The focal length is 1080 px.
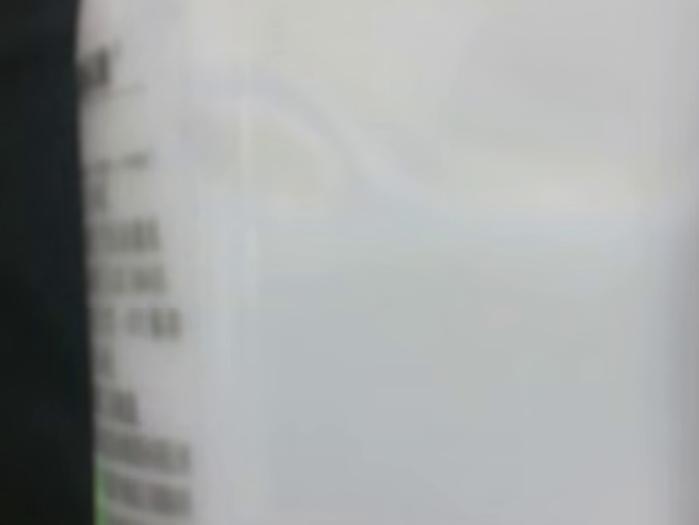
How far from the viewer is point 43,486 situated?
28.4 cm

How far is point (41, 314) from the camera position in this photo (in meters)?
0.30

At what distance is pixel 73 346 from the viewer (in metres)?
0.30

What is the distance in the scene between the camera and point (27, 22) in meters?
0.34

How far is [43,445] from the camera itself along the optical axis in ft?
0.95

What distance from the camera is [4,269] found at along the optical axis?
0.31 meters

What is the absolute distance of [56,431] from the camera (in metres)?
0.29

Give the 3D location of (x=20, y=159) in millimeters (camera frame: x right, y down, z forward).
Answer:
(-96, -30, 322)

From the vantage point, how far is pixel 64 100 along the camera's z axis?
1.083 feet

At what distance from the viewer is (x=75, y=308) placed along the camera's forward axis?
305mm
